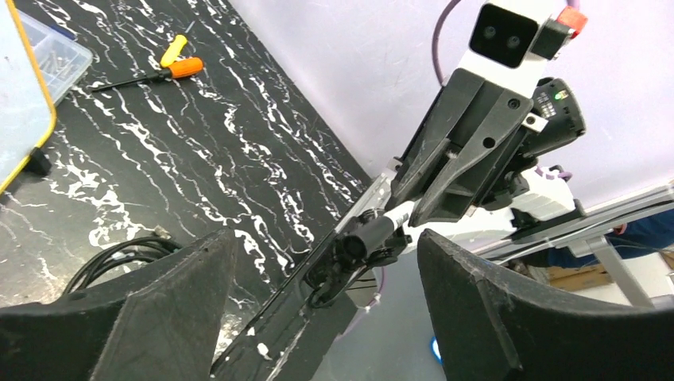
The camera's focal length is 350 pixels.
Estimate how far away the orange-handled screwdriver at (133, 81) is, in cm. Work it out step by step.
Real size ≈ 17.8 cm
Edges: (96, 92), (202, 63)
Apparent size = sqrt((202 - 96)^2 + (92 - 63)^2) = 110 px
Distance = focal length * real size / apparent size = 350 * 17.8 / 110 = 56.6 cm
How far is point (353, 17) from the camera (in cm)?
70.2
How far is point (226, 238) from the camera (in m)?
0.137
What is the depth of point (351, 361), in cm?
55.3
